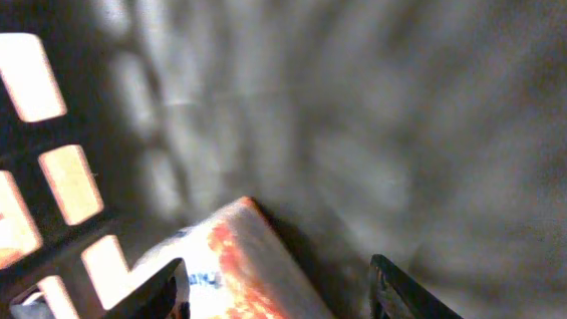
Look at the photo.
camera range to the spot at x=437, y=239	10.8cm.
the spot at x=360, y=290 depth estimate	12.2cm.
the spot at x=443, y=287 distance from the spot at x=360, y=290	2.8cm.
measured distance the spot at x=58, y=179 to the spot at x=428, y=150	11.6cm.
